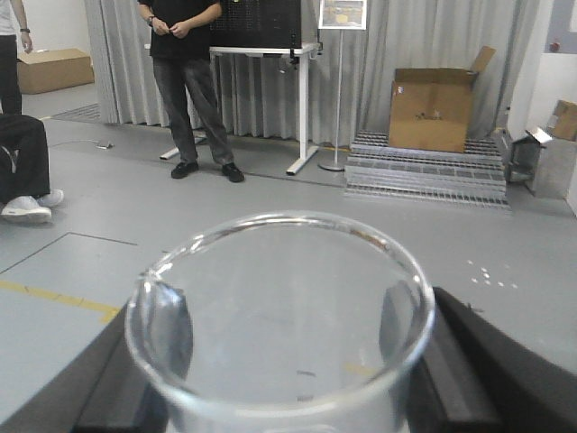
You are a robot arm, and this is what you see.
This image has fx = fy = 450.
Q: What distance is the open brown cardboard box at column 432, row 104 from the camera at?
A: 2.829 m.
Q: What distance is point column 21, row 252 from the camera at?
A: 2.153 m.
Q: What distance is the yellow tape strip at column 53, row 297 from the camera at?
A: 1.819 m.
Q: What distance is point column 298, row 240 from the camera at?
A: 0.127 m.
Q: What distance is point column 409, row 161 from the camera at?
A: 2.942 m.
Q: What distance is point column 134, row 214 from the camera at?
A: 2.540 m.
